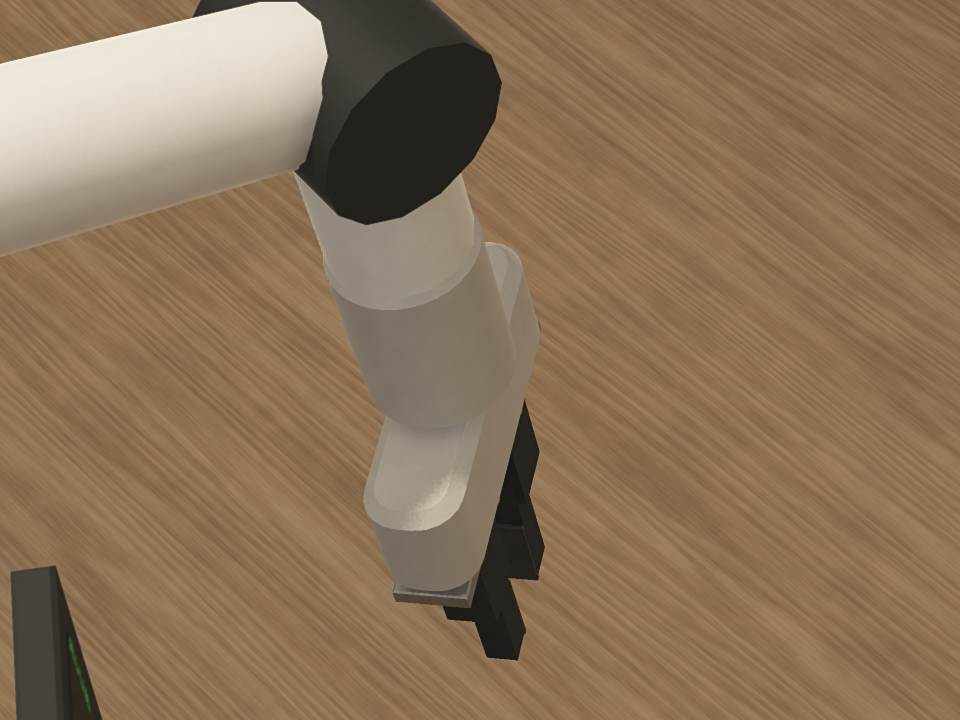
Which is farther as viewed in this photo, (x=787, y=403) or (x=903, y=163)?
(x=903, y=163)

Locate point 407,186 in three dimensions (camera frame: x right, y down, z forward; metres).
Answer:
(-0.019, -0.045, 0.697)

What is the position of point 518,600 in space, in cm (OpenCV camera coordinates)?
(3.0, 18.9, 209.9)

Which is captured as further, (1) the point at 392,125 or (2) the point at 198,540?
(2) the point at 198,540

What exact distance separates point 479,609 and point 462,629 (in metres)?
1.248

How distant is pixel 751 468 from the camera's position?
2167 millimetres

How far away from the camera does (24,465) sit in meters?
2.197

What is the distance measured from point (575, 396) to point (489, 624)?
1.349 metres

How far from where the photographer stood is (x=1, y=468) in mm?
2196

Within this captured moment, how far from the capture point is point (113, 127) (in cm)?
62.5

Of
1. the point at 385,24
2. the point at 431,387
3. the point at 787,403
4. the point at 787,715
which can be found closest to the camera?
the point at 385,24

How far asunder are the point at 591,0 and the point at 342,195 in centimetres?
184.5

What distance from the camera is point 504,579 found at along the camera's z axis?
0.853 meters

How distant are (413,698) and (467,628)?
7.4cm

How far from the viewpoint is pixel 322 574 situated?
83.49 inches

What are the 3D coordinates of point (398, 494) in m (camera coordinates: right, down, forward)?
(-0.024, 0.039, 0.778)

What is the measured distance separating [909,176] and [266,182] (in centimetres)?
56.9

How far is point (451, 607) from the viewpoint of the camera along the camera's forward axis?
2.777 ft

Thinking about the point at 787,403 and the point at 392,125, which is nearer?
the point at 392,125

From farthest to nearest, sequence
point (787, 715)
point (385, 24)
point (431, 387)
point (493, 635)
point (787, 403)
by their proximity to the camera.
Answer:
point (787, 403)
point (787, 715)
point (493, 635)
point (431, 387)
point (385, 24)

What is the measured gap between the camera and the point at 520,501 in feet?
2.869

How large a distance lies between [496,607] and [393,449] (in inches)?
3.30

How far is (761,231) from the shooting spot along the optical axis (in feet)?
7.606
